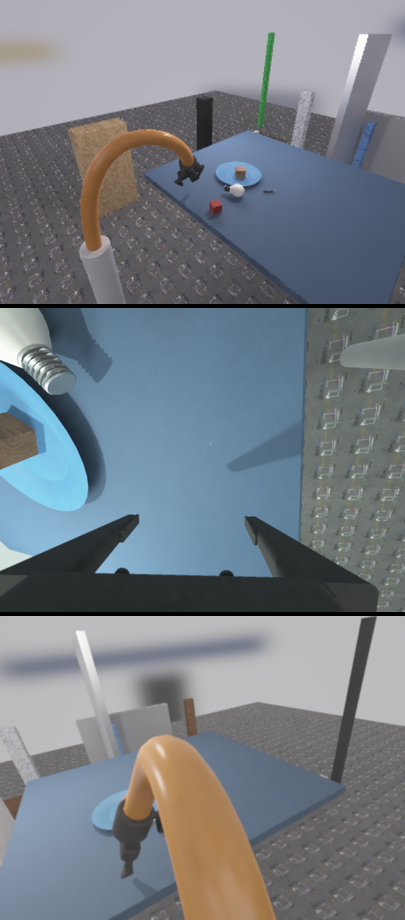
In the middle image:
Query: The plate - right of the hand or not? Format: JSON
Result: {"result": false}
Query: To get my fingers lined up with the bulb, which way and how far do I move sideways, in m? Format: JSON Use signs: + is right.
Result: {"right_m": -0.115}
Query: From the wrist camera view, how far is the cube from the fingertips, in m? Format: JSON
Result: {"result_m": 0.237}
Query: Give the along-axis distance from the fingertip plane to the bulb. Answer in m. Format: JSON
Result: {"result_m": 0.011}
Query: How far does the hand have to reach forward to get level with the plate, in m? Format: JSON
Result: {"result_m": 0.100}
